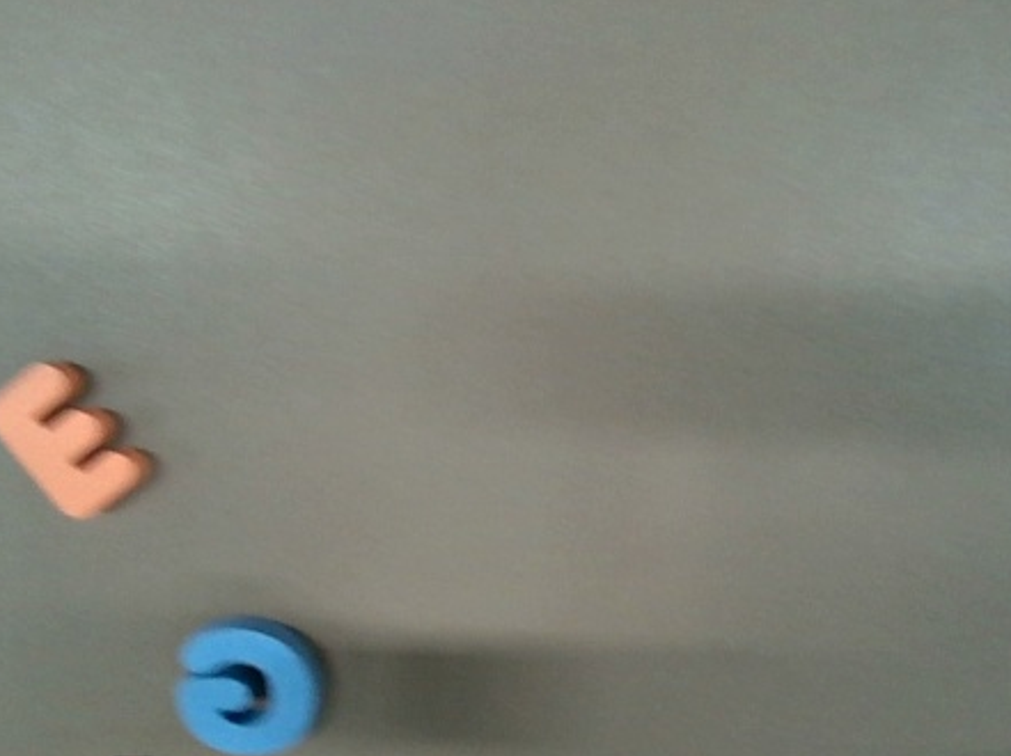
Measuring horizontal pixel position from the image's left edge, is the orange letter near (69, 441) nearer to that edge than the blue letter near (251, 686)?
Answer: yes
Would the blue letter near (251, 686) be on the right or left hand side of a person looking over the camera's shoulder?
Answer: left
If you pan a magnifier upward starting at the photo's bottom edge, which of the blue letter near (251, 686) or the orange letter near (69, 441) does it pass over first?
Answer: the blue letter
